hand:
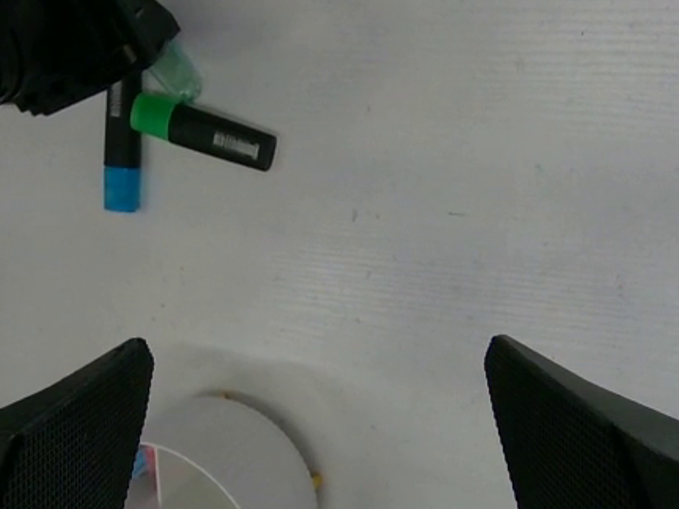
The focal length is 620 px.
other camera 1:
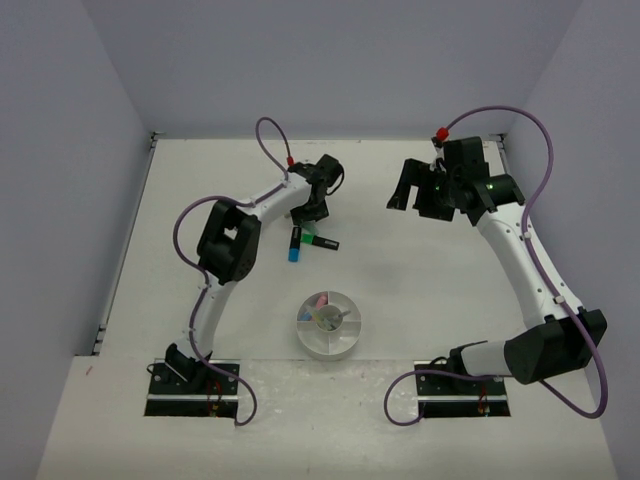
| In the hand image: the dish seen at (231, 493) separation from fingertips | 9.4 inches. |
